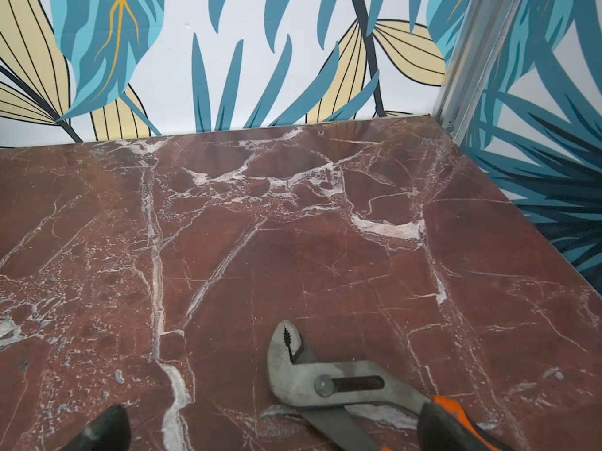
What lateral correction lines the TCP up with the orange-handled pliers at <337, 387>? Right: 36 millimeters
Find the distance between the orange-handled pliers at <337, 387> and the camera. Around 170 millimeters
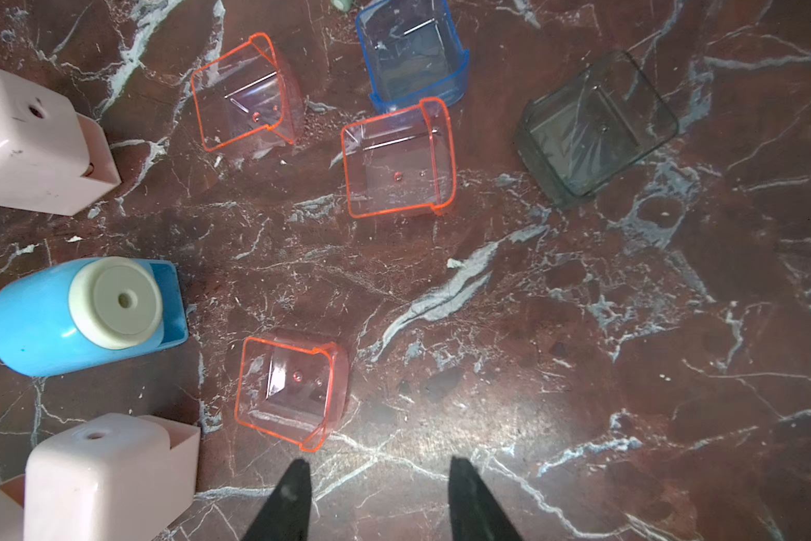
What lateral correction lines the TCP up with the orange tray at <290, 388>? Left: 61 millimeters
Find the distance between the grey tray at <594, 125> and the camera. Around 196 millimeters
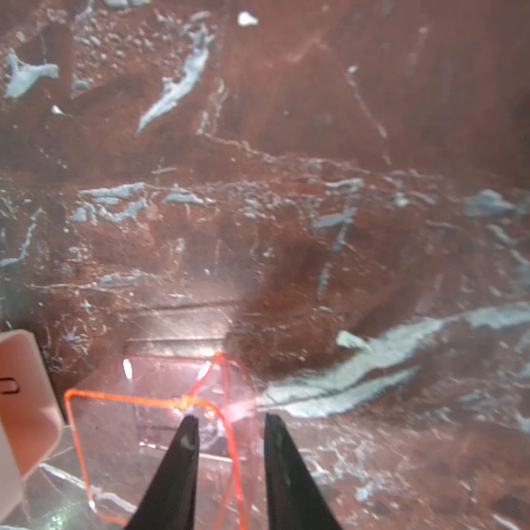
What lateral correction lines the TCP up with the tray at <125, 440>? Left: 50 millimeters
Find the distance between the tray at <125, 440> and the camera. Around 140 millimeters
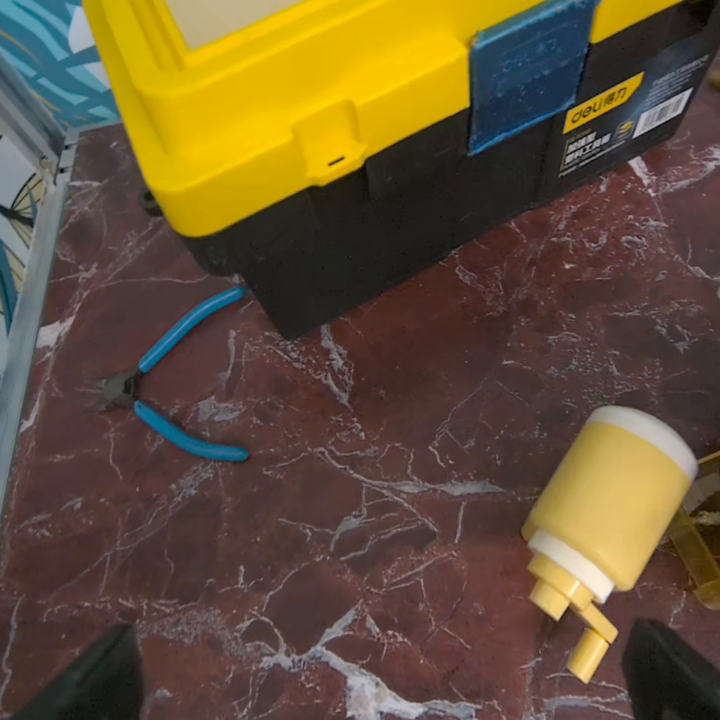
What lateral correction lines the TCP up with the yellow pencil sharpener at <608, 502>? Right: 90 millimeters
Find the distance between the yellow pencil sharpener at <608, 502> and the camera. Around 199 millimeters
